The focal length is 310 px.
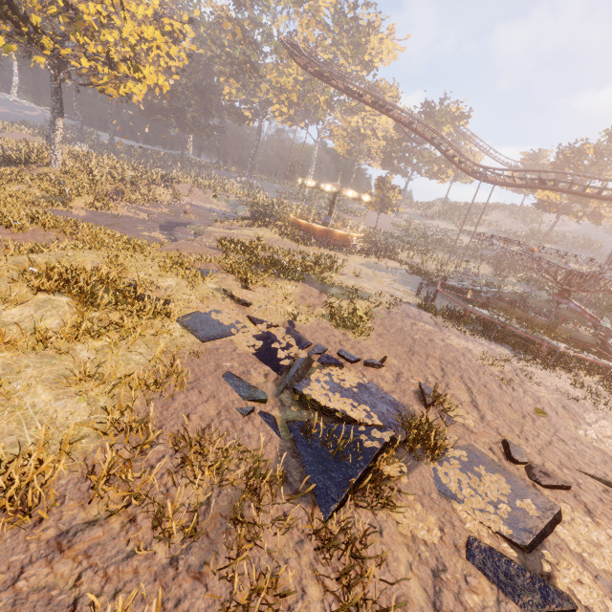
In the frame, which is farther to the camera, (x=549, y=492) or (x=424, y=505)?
(x=549, y=492)

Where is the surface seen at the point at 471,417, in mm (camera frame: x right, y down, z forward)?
(3958, 2658, 7301)

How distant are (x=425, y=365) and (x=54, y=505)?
8828 millimetres

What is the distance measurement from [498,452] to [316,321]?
6.12m

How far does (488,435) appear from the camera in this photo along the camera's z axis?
6828 millimetres

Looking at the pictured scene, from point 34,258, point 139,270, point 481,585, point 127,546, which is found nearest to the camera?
point 127,546

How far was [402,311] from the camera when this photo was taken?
1352cm

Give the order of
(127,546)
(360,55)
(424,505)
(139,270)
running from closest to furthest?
(127,546)
(424,505)
(139,270)
(360,55)

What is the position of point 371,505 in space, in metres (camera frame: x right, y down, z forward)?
(0.93, 2.84, 4.36)

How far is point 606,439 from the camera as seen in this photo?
305 inches

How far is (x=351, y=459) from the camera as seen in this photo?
4797 mm

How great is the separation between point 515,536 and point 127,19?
27.3 metres

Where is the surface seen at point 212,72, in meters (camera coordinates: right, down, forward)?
(-19.54, -49.00, 64.12)

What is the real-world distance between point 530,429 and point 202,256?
39.8ft

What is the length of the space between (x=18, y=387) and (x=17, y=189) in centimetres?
1919

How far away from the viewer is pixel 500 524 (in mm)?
4602

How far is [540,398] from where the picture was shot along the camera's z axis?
8609mm

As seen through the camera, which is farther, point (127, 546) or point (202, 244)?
point (202, 244)

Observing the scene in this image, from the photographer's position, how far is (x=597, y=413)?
857cm

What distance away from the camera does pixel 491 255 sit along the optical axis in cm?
4003

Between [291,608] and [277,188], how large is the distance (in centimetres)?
7203

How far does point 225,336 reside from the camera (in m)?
8.03
